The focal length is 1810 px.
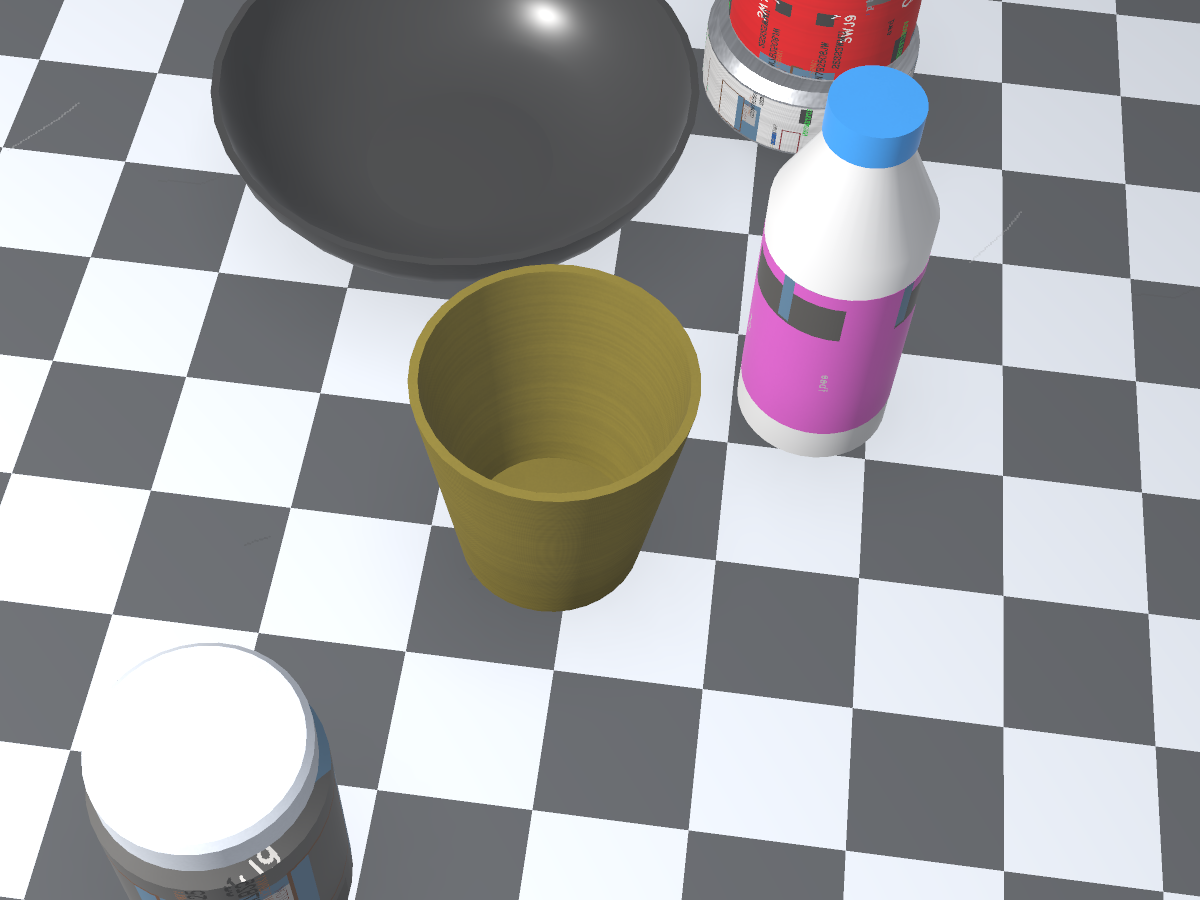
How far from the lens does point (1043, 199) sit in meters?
0.720

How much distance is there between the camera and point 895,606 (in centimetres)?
61.5

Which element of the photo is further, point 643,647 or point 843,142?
point 643,647

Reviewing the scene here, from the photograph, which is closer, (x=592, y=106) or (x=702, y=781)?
(x=702, y=781)

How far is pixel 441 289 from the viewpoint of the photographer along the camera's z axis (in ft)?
2.245

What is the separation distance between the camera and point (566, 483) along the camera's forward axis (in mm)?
633

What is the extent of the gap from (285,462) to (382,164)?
5.54 inches

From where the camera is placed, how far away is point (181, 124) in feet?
2.384

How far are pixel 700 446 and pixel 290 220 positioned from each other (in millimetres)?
166

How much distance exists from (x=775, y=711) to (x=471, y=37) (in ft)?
1.039

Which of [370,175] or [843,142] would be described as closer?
[843,142]

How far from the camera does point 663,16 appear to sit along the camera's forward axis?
70.5 centimetres

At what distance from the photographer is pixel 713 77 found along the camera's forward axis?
28.57 inches

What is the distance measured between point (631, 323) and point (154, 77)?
27.4 cm

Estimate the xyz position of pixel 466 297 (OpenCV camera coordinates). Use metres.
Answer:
(-0.042, -0.048, 0.568)

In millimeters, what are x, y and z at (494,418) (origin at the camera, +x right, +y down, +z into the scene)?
(-36, -11, 614)

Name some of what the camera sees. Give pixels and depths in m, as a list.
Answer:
- bottle (840,269): 0.562 m
- jar (215,781): 0.464 m

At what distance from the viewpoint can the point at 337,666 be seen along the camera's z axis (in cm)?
59.5
